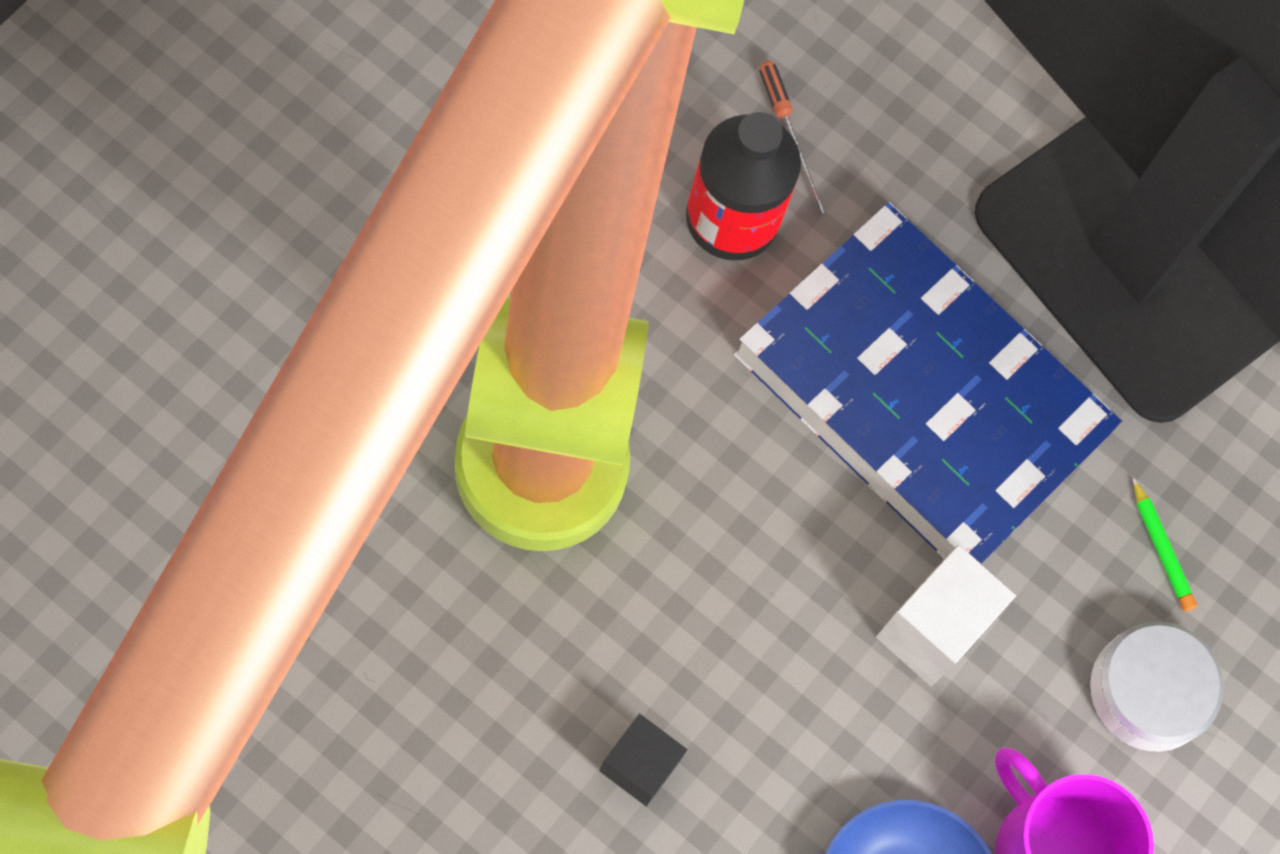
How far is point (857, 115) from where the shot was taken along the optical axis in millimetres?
1696

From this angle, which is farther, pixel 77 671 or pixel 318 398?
pixel 77 671

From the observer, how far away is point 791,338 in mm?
1599

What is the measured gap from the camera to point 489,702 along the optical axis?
60.18 inches

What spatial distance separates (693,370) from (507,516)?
0.600 feet

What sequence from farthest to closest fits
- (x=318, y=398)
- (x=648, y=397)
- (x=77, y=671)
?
(x=648, y=397) > (x=77, y=671) > (x=318, y=398)

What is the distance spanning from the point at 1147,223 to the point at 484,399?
0.510 m

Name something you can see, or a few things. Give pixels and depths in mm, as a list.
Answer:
- book [926, 387]: 1597 mm
- mug [1069, 814]: 1538 mm

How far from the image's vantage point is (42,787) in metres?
0.985

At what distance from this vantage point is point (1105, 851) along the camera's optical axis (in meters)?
1.532

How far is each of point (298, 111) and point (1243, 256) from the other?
2.223 feet

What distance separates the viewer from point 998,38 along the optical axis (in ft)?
5.671

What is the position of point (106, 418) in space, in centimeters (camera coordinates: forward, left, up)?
(156.6, 36.7, 0.6)

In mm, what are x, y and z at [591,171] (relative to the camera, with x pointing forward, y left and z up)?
(1115, 24, 125)

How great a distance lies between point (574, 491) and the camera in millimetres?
1540

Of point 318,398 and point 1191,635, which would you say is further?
point 1191,635

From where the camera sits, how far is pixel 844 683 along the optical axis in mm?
1556

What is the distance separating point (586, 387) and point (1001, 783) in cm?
43.2
